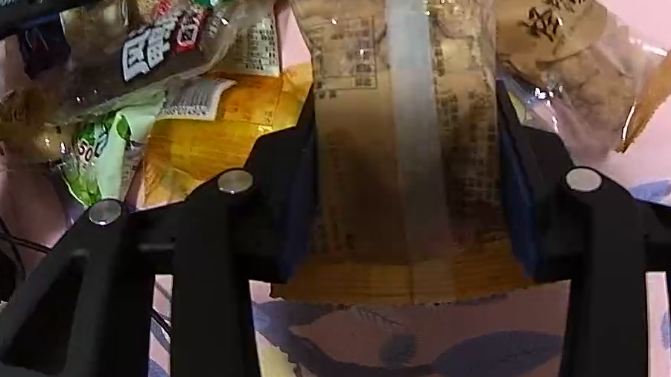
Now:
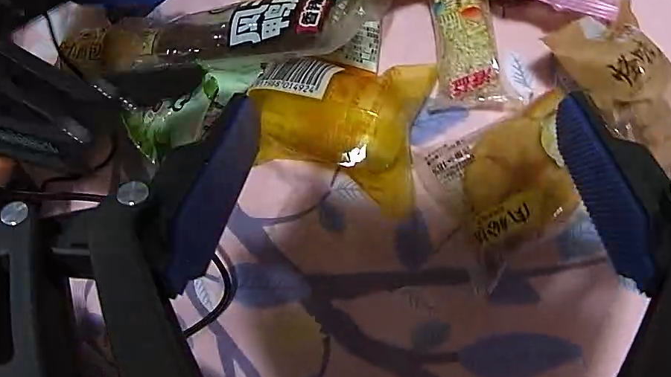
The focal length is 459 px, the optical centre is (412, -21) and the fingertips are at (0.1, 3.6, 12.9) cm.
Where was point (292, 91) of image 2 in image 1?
[186, 117]
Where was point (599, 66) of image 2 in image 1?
[510, 25]
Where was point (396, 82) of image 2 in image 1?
[296, 84]
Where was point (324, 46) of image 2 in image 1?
[206, 62]
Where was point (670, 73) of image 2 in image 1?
[602, 16]
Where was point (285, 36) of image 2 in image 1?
[169, 59]
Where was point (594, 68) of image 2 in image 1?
[505, 28]
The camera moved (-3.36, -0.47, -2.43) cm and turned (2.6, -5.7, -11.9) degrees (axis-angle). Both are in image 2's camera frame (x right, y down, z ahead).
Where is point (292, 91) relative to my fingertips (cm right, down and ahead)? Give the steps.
Match in image 1: (186, 117)
Lens distortion: too large to triangulate
Depth ≈ 20.4 cm
Right of the camera ≈ -5.6 cm
Down from the camera ≈ 5.2 cm
Offset = (right, down, depth) - fingertips = (-5.6, 5.2, 20.4) - (0.1, 3.6, 12.9) = (-5.7, 1.6, 7.5) cm
Would closing now pinch that exact spot? no
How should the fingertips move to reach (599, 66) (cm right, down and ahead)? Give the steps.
Match in image 1: (510, 25)
Lens distortion: too large to triangulate
Depth ≈ 18.3 cm
Right of the camera ≈ 8.1 cm
Down from the camera ≈ 3.8 cm
Offset = (right, down, depth) - fingertips = (8.1, 3.8, 18.3) - (0.1, 3.6, 12.9) = (8.0, 0.2, 5.4) cm
Would closing now pinch that exact spot? no
